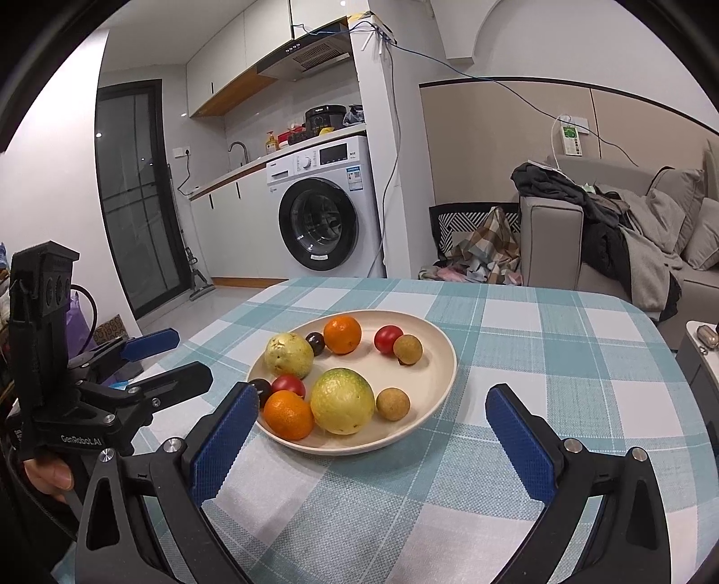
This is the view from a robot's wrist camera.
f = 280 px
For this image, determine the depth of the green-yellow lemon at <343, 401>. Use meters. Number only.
0.18
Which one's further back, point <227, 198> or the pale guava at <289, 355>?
point <227, 198>
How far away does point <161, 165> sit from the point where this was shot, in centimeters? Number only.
156
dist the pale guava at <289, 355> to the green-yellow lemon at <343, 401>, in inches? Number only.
3
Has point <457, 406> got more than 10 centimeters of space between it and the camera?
Yes
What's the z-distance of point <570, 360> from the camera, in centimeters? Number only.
23
